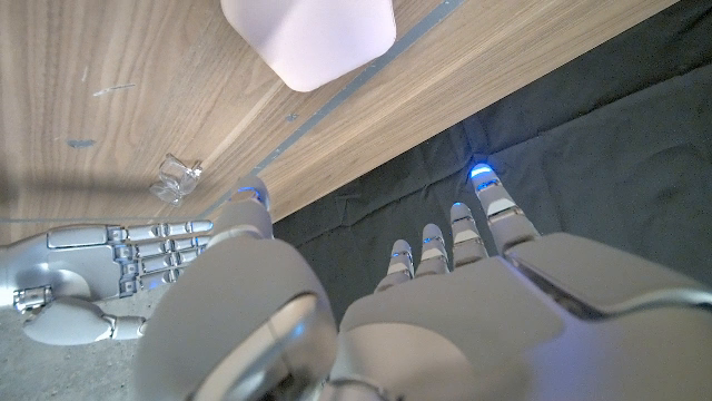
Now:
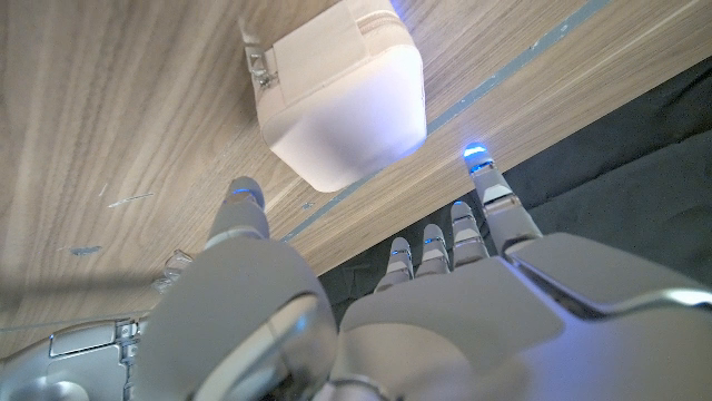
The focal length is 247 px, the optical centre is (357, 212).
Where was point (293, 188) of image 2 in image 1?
[274, 95]
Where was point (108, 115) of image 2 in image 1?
out of view
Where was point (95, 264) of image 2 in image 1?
[92, 160]
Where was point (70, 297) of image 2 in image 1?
[76, 194]
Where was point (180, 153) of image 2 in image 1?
[154, 38]
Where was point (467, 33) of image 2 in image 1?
out of view
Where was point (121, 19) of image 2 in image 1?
out of view
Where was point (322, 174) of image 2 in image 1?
[293, 67]
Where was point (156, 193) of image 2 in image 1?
[137, 84]
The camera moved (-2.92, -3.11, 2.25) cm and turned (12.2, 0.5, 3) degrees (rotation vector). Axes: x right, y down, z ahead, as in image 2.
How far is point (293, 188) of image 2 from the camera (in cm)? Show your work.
Same point in image 1: (274, 95)
Lens distortion: small, but non-square pixels can throw off triangulation
Depth by eye ≈ 27.7 cm
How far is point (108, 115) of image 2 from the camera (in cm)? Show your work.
Same point in image 1: out of view, so can't triangulate
Depth by eye ≈ 14.7 cm
